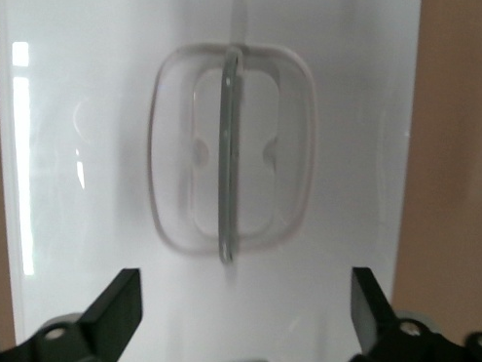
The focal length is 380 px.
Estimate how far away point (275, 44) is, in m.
0.230
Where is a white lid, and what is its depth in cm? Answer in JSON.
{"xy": [73, 45], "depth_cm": 19.8}
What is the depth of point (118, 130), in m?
0.210
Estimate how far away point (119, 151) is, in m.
0.211
